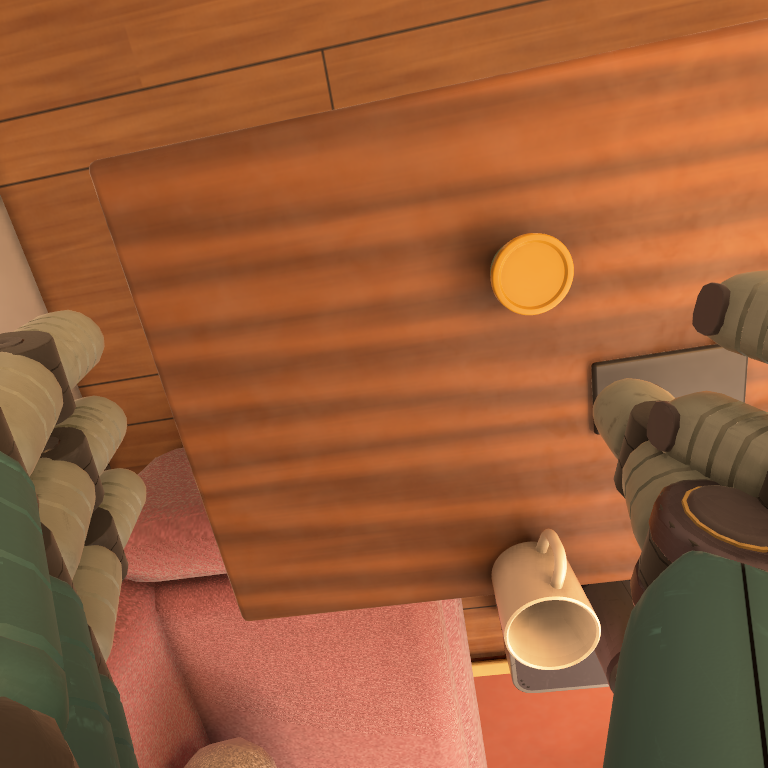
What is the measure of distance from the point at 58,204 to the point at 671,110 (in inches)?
55.29

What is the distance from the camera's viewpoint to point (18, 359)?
135mm

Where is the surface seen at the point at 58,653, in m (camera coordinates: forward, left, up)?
(0.067, 0.046, -0.038)

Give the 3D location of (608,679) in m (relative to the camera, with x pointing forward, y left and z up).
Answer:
(1.027, -0.488, -0.642)

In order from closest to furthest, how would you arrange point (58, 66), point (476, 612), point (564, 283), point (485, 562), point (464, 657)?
point (564, 283)
point (485, 562)
point (58, 66)
point (464, 657)
point (476, 612)

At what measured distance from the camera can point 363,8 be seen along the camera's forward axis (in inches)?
42.19

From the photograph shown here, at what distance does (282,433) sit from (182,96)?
106.8 centimetres

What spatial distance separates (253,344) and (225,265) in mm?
76

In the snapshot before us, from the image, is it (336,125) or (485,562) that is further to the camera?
(485,562)

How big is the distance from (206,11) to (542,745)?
8.342 feet

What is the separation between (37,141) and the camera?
1.19 metres

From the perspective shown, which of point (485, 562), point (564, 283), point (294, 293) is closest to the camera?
point (564, 283)

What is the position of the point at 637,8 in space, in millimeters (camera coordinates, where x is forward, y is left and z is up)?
(1052, -564, 836)

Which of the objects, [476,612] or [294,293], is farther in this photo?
[476,612]

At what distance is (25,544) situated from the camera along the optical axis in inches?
3.08

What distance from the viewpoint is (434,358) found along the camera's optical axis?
452 millimetres

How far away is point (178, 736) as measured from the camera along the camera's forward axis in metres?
1.03

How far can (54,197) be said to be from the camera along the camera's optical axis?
1.23m

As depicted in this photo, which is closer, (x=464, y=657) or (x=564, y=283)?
(x=564, y=283)

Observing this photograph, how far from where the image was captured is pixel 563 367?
0.45 metres

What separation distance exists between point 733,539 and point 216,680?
1.25 metres

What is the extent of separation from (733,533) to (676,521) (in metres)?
0.01

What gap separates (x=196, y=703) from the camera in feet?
3.64
